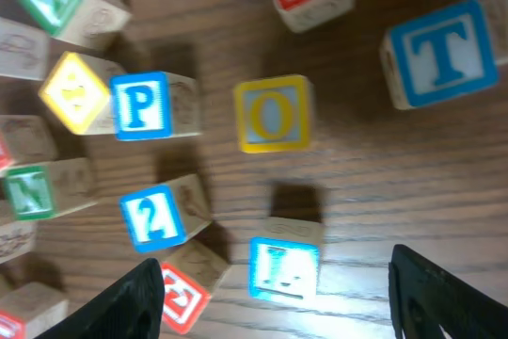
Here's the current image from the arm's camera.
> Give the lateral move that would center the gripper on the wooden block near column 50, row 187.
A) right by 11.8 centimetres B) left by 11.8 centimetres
B
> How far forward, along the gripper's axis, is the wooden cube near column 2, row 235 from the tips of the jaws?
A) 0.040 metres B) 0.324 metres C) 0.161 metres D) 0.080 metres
D
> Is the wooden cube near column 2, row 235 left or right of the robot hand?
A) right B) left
B
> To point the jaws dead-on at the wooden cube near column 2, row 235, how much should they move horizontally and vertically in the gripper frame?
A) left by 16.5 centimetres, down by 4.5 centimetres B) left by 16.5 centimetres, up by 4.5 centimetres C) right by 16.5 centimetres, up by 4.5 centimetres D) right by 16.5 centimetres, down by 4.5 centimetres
A
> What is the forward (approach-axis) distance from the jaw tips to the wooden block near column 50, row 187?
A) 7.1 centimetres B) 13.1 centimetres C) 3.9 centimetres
A
